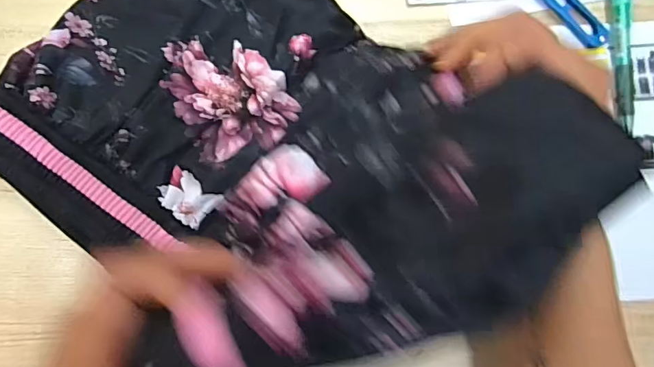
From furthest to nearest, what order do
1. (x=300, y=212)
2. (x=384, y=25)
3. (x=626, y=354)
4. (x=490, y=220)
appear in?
1. (x=384, y=25)
2. (x=626, y=354)
3. (x=300, y=212)
4. (x=490, y=220)

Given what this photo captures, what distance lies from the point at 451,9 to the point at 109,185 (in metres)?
0.29

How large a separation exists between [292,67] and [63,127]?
6.32 inches

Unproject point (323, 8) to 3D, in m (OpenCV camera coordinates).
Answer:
(-0.004, -0.127, 0.348)

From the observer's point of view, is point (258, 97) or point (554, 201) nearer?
point (554, 201)

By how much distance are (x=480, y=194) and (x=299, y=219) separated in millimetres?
99

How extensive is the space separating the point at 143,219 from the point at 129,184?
2.6 cm

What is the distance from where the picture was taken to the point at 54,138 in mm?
307

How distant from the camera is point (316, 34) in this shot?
34.2cm

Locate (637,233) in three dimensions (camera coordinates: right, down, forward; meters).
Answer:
(0.253, 0.040, 0.437)

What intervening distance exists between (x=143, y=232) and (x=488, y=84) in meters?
0.23

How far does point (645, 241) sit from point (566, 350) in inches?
7.07

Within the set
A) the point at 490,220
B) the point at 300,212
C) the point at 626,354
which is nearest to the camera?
the point at 490,220

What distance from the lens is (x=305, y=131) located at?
297mm

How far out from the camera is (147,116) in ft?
1.05

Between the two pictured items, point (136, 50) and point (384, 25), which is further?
point (384, 25)

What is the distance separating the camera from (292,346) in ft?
0.61

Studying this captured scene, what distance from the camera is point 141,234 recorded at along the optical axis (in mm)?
321

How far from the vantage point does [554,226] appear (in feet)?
0.72

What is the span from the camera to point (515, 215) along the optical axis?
0.714 ft

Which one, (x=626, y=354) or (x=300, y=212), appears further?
(x=626, y=354)

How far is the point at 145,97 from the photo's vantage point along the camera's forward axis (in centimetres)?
31.9

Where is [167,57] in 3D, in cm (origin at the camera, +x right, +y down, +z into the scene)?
(-11.2, -8.8, 32.4)
